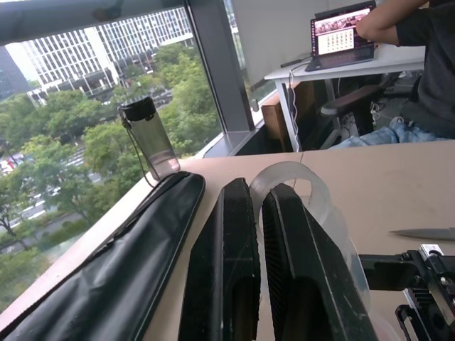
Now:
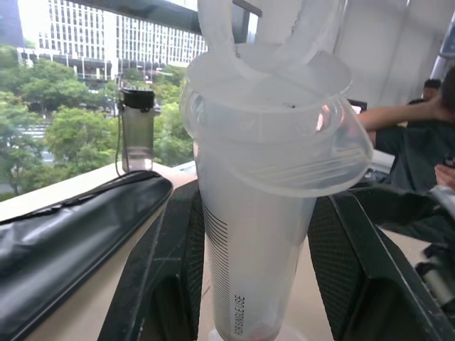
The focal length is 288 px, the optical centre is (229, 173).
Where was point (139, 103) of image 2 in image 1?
[142, 113]
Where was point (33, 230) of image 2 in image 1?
[99, 271]
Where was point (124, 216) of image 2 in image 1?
[170, 227]
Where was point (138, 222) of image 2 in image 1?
[185, 229]
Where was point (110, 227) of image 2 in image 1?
[162, 242]
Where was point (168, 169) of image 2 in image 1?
[197, 158]
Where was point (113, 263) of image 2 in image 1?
[175, 276]
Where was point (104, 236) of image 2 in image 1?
[159, 254]
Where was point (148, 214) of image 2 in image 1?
[190, 217]
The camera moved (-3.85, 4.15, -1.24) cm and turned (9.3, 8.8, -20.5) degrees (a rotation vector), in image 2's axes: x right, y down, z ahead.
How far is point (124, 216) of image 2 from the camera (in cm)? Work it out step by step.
In image 1: (170, 227)
Lens distortion: small
Without the rotation = (170, 227) rotated by (-9.3, -8.8, 20.5) degrees = (94, 245)
Disparity in x = 94 − 124 = -30 px
Pixels from centre = 94 − 229 = -135 px
Depth = (focal length × move right − pixels from centre × move ahead) ÷ disparity = (288 × (-3.85) − (-135) × (-1.24)) ÷ (-30) = (-1108.8 − 167.4) ÷ (-30) = -1276.2 ÷ (-30) = 42.5 cm
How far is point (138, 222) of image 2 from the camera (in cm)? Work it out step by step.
In image 1: (185, 229)
Lens distortion: small
Without the rotation = (185, 229) rotated by (-9.3, -8.8, 20.5) degrees = (109, 253)
Disparity in y = 253 − 222 = 31 px
Pixels from centre = 253 − 173 = 80 px
Depth = (focal length × move down − pixels from centre × move ahead) ÷ disparity = (288 × 4.15 − 80 × (-1.24)) ÷ 31 = (1195.2 − (-99.2)) ÷ 31 = 1294.4 ÷ 31 = 41.8 cm
